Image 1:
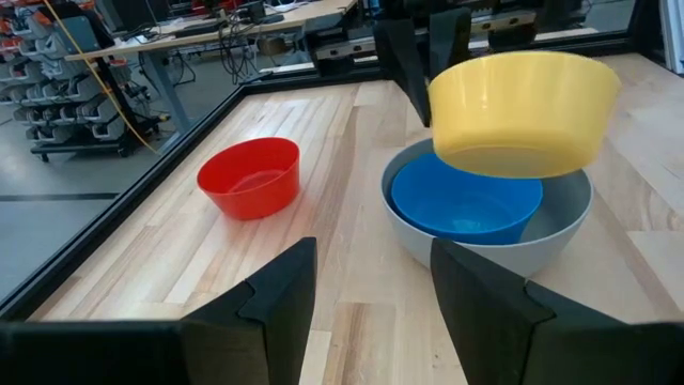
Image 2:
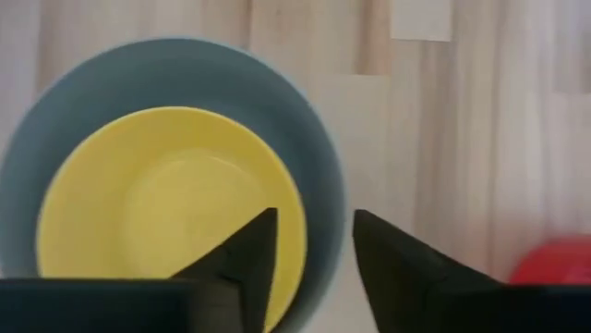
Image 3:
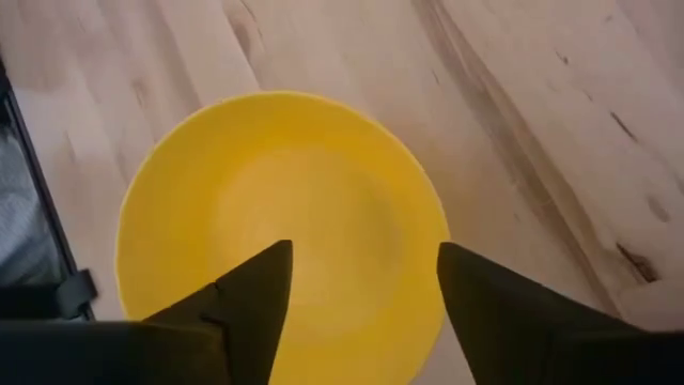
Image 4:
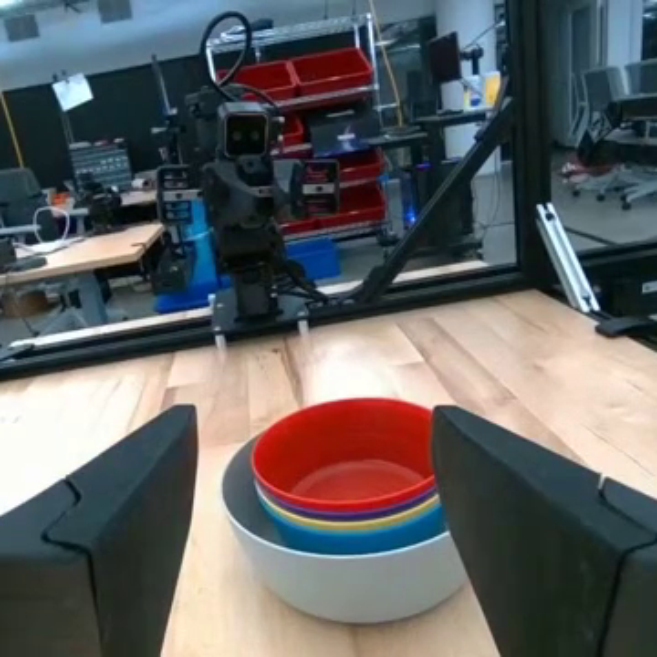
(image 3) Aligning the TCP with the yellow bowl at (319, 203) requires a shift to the left.
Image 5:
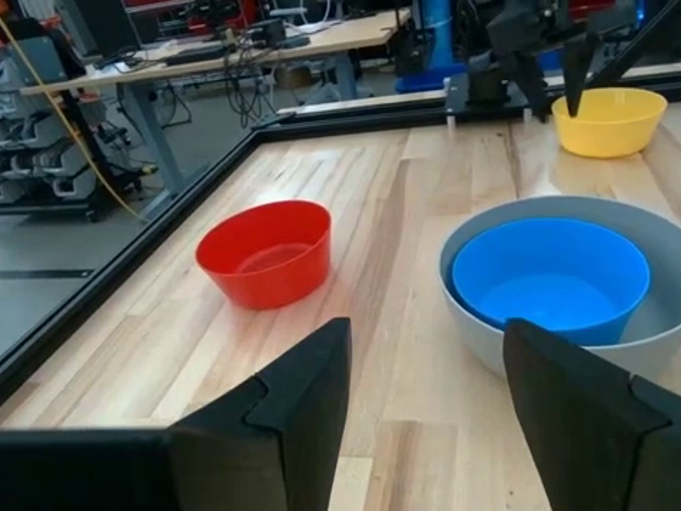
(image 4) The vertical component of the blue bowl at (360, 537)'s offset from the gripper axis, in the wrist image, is 136 millimeters down.
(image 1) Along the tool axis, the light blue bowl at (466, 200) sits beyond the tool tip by 215 millimeters.
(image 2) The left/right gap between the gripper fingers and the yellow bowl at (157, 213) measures 86 millimeters left.
